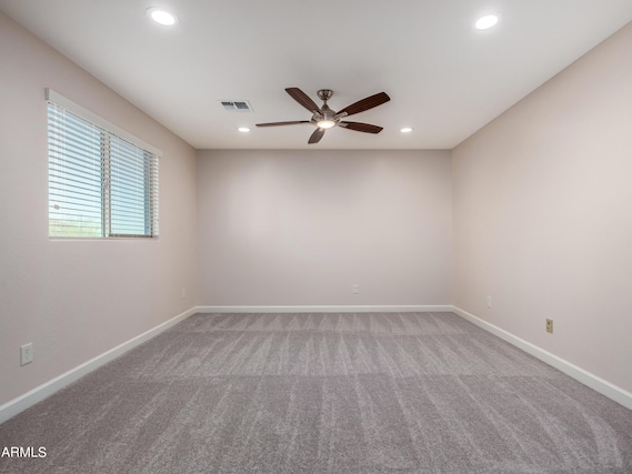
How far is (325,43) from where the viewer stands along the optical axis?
6.82 ft

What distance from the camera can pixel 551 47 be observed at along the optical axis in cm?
208

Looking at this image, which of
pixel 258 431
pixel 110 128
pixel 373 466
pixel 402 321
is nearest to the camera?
pixel 373 466

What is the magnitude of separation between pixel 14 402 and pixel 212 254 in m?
2.84

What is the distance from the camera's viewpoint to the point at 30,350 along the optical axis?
2.01m

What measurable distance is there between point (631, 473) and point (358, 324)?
2674 mm

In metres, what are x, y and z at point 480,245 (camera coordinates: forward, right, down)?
(3.74, 2.05, 0.11)

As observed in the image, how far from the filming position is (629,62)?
74.2 inches

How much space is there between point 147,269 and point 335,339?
7.15 feet

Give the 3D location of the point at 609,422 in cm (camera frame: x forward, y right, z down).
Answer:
(172, 170, 108)

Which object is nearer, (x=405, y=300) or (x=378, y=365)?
(x=378, y=365)

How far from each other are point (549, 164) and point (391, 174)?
2.20m

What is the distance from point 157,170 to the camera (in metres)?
3.58

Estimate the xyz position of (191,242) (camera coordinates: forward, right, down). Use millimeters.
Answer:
(4445, -1801, 83)

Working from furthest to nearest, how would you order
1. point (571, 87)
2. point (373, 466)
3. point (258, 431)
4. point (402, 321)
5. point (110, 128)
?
point (402, 321) → point (110, 128) → point (571, 87) → point (258, 431) → point (373, 466)

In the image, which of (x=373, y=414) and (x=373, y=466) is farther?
(x=373, y=414)

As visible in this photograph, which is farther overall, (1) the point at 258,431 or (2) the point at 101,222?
(2) the point at 101,222

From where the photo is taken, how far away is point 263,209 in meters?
4.59

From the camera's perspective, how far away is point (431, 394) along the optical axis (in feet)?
6.79

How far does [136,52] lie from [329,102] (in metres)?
1.61

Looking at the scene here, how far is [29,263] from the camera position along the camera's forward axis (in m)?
2.01

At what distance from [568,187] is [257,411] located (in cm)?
284

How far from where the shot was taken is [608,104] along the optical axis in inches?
80.2
